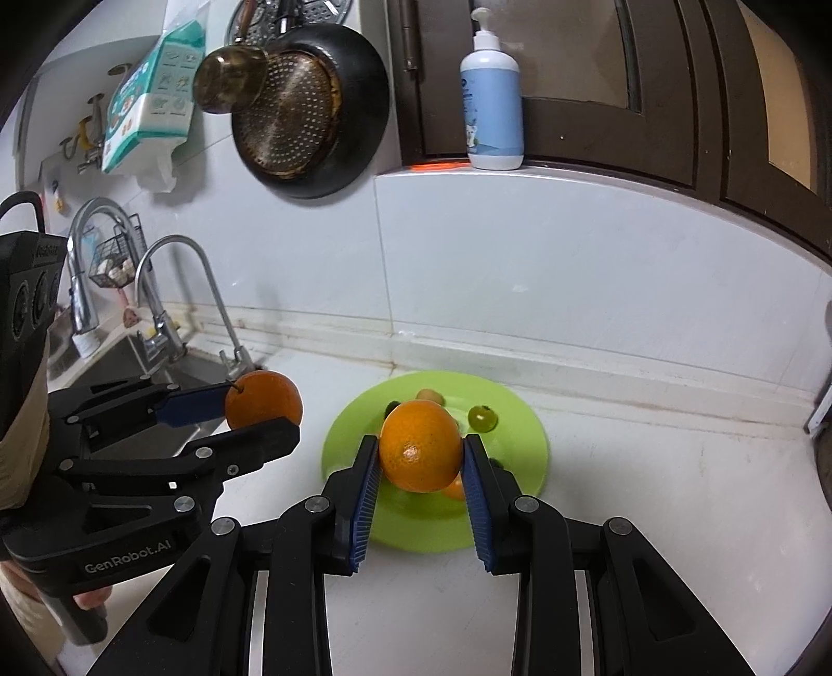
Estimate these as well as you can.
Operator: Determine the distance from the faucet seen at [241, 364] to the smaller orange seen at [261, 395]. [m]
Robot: 0.352 metres
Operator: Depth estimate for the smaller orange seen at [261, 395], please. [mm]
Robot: 133 millimetres
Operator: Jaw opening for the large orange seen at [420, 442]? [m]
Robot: 0.029 metres
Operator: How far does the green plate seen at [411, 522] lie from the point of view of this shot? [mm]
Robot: 243 millimetres
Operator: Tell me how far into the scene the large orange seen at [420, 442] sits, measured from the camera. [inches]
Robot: 4.1 inches
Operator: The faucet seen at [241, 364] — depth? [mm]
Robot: 426 millimetres
